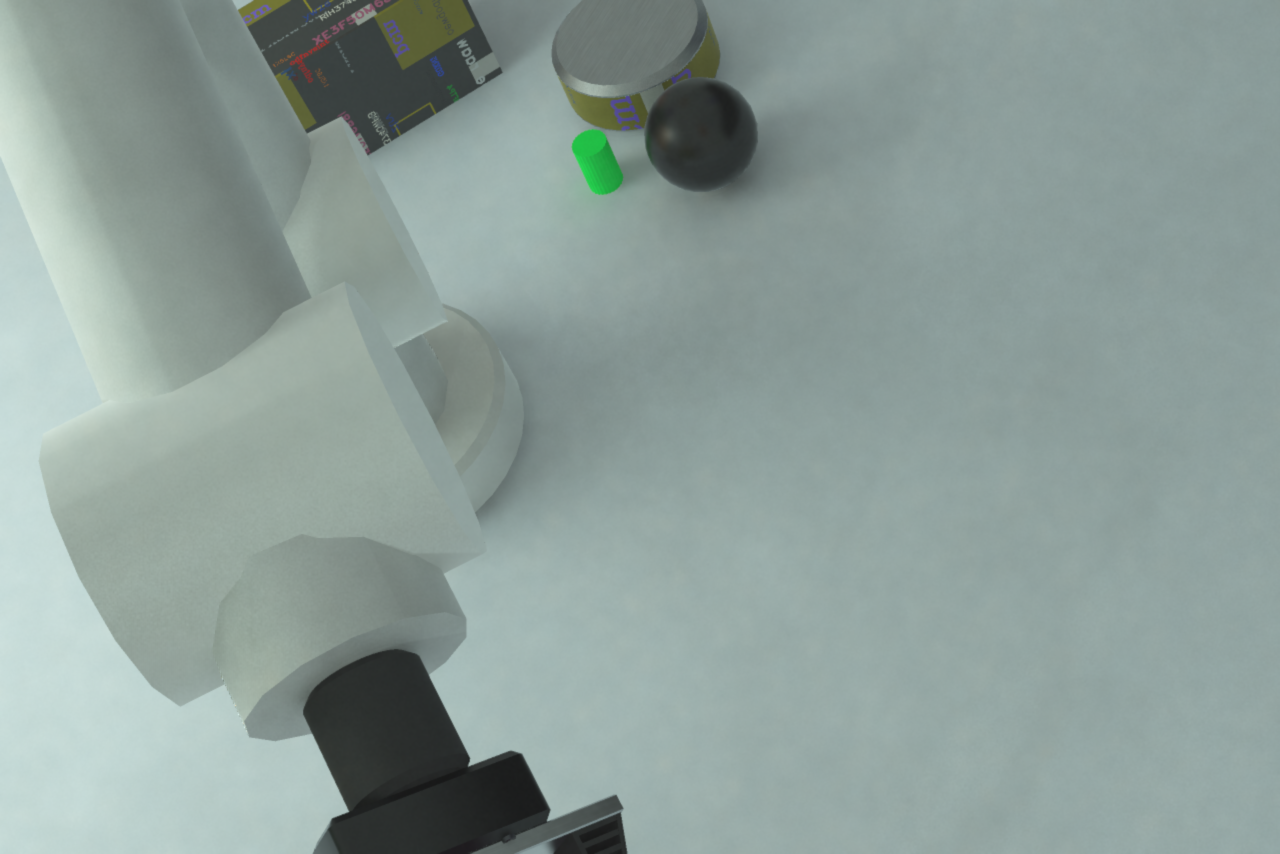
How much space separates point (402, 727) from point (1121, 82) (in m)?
0.56

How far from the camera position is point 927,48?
1.09m

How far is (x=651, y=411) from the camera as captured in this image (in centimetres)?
100.8

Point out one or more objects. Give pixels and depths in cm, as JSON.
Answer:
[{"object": "can", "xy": [630, 56], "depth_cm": 109.7}, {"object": "box", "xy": [371, 60], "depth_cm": 112.2}]

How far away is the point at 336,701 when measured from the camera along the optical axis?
648mm

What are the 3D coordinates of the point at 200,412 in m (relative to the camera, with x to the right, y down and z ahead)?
(-0.135, -0.004, 0.655)

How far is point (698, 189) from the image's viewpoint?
1.06 meters

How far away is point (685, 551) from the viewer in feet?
3.14

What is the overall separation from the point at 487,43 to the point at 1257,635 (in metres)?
0.53

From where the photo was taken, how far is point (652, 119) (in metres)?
1.05

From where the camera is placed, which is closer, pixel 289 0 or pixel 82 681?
pixel 82 681

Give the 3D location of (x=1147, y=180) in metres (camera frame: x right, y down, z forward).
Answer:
(0.238, -0.116, 1.001)

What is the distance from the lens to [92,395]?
112.0 cm

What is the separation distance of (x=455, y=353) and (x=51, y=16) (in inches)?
13.91

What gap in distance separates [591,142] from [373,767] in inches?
19.89

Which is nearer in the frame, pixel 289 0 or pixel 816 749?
pixel 816 749

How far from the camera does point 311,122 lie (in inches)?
44.48

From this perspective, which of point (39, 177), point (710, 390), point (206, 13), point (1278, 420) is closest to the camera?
point (39, 177)
